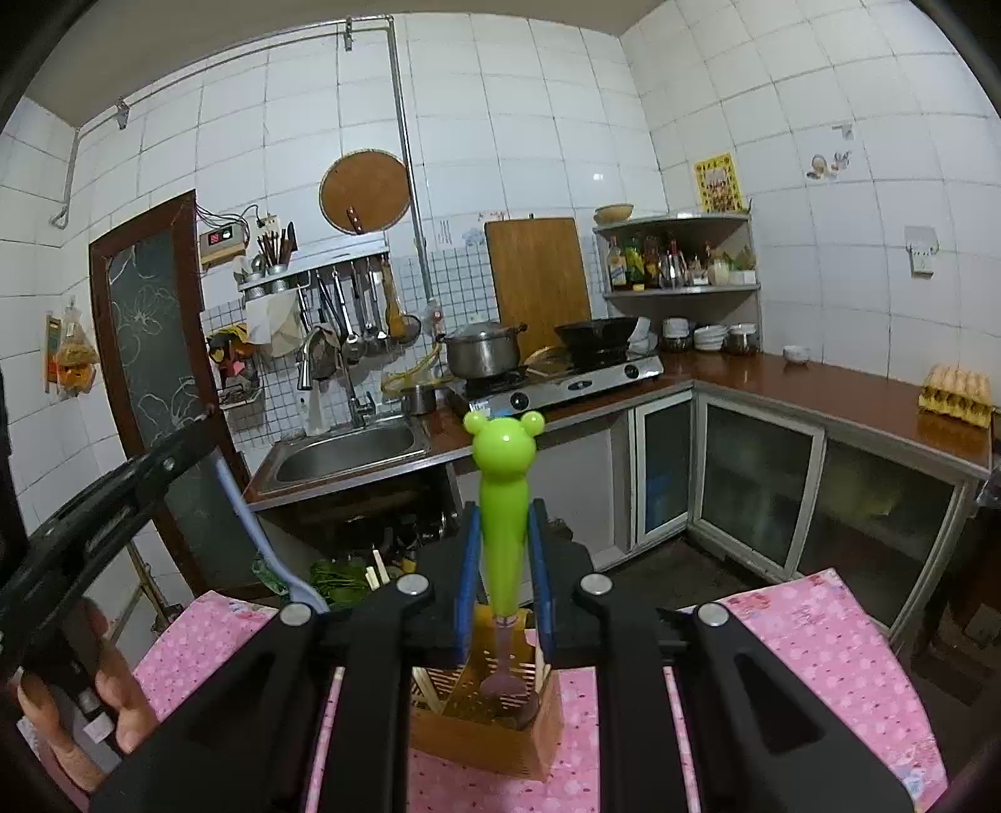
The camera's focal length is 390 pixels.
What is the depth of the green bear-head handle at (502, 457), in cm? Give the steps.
True span ~ 1.8 cm
Endpoints: (502, 480), (503, 417)
Span in pixels = sqrt((503 - 502)**2 + (480 - 417)**2) = 63 px
Distance from the camera = focal length * true span / span in pixels = 390 * 1.8 / 63 = 11.1 cm
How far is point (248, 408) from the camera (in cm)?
130.2
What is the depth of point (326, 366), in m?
1.314
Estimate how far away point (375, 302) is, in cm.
133.6
